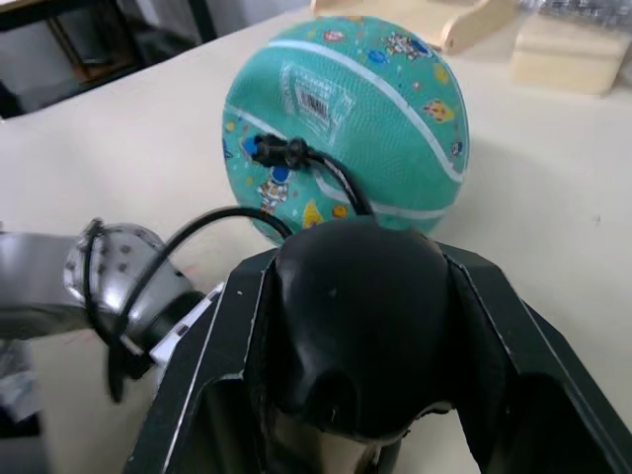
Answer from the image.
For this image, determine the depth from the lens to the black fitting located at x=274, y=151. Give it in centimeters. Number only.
24.4

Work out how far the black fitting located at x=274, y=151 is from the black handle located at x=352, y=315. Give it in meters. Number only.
0.192

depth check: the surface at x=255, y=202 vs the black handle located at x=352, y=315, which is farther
surface at x=255, y=202

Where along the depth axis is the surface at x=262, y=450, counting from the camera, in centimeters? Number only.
6.3

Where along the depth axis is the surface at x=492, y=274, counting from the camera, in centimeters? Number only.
7.2

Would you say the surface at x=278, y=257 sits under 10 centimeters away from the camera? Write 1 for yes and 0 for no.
1

